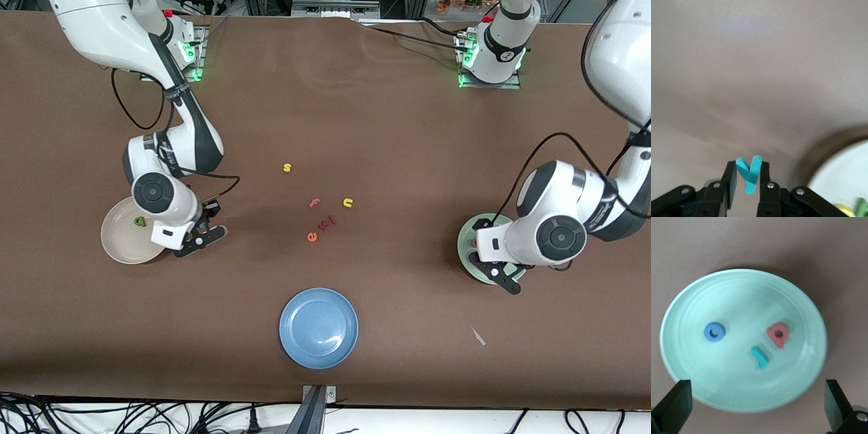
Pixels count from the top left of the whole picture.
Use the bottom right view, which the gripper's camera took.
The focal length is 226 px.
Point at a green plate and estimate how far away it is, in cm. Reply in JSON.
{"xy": [690, 308], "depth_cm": 26.7}
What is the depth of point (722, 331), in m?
0.28
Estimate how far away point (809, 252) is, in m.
0.26
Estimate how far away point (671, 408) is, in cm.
11.9
